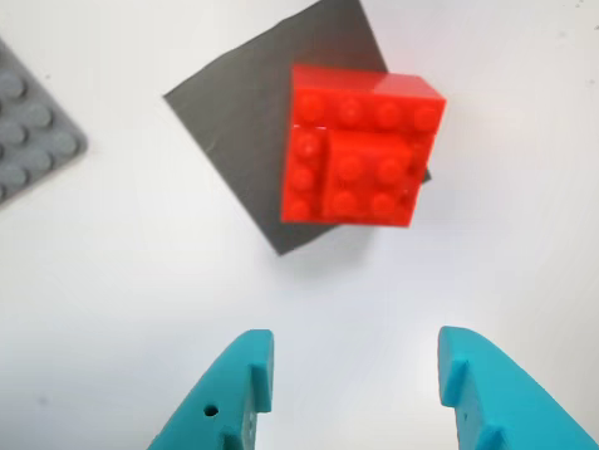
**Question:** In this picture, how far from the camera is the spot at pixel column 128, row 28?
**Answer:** 9.0cm

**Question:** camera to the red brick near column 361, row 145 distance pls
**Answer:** 8.1cm

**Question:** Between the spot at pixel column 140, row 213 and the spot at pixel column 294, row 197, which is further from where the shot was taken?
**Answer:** the spot at pixel column 140, row 213

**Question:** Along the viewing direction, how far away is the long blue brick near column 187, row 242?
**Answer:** I can't spot any long blue brick.

